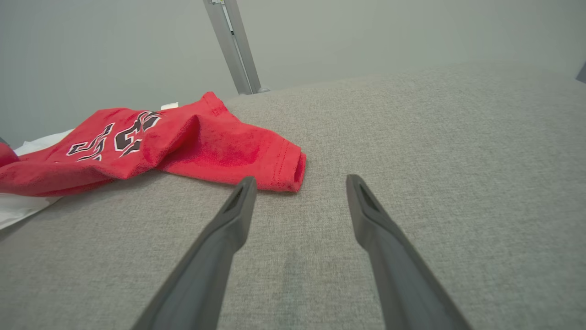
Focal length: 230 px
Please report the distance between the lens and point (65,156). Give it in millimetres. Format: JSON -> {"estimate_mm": 276}
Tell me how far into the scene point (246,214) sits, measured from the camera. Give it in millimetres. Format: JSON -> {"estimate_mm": 88}
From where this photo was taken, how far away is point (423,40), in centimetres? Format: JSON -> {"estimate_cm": 57.2}
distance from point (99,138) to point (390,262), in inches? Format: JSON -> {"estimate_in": 14.7}
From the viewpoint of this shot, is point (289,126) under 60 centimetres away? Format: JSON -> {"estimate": true}
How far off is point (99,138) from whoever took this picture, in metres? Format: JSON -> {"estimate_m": 0.297}
